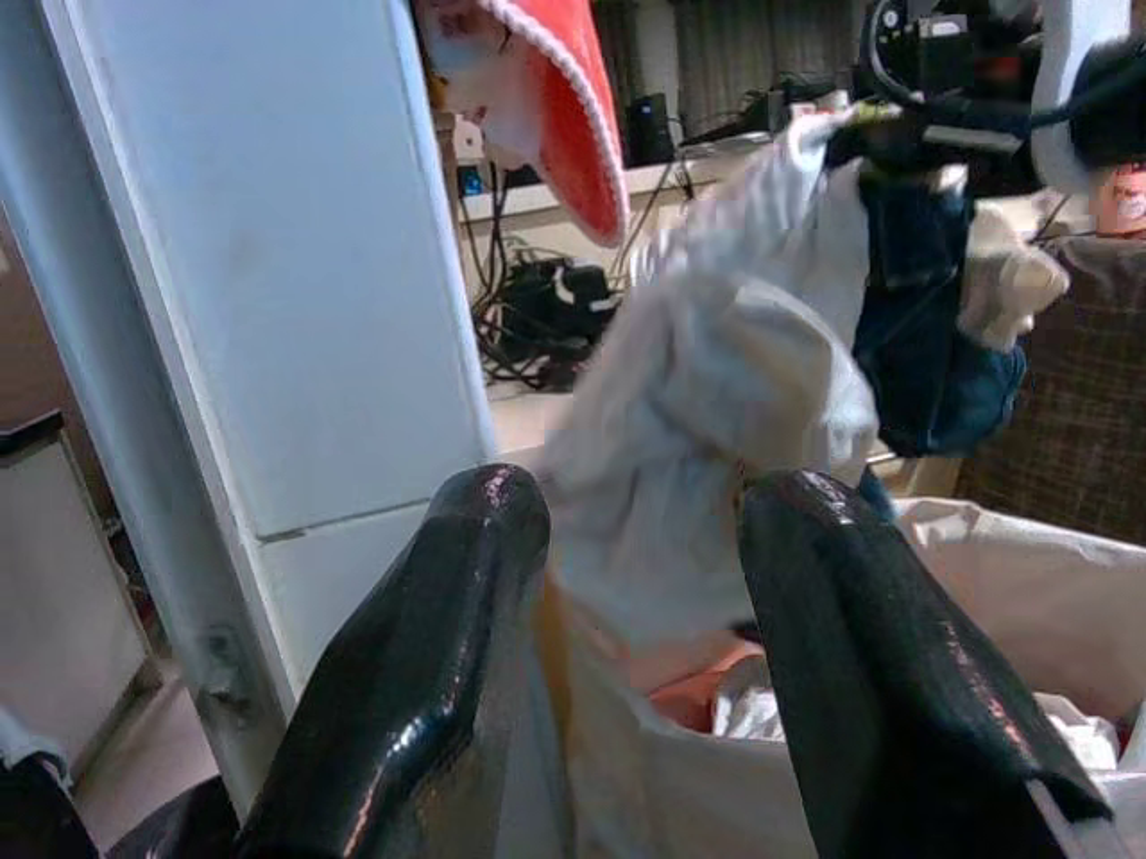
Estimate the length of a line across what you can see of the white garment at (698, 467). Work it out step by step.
Physical size ~ 26.0 cm
Endpoints: (611, 635), (854, 171)
Apparent size = sqrt((854 - 611)**2 + (635 - 171)**2) = 524 px
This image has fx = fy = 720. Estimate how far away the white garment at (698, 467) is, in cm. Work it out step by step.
Distance from the camera = focal length * physical size / apparent size = 720 * 26.0 / 524 = 35.7 cm
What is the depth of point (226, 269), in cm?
32.8
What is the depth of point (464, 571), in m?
0.071
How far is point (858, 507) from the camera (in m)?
0.081
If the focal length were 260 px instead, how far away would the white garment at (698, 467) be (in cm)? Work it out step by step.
Distance from the camera = focal length * physical size / apparent size = 260 * 26.0 / 524 = 12.9 cm
